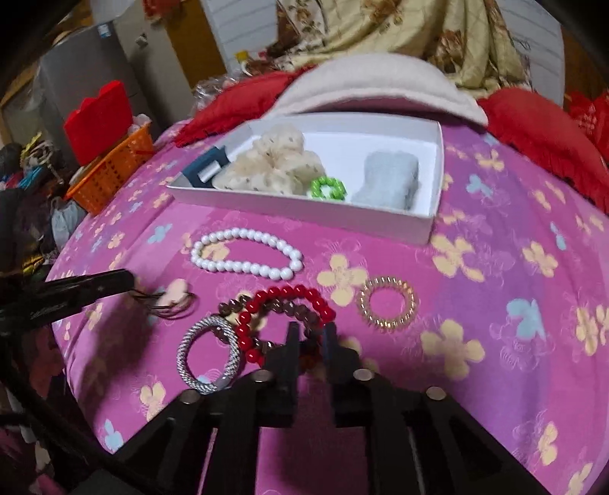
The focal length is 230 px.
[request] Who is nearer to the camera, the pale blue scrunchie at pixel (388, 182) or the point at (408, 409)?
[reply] point at (408, 409)
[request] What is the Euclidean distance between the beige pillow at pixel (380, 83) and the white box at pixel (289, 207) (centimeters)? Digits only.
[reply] 31.3
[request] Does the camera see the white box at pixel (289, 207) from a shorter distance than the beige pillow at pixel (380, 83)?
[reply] Yes.
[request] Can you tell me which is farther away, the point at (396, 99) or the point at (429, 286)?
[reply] point at (396, 99)
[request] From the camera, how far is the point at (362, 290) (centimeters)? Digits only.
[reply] 16.0
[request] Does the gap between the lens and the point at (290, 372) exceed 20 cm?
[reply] No.
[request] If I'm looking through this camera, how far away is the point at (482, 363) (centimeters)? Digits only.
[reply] 10.9
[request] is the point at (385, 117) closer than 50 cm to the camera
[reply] Yes.
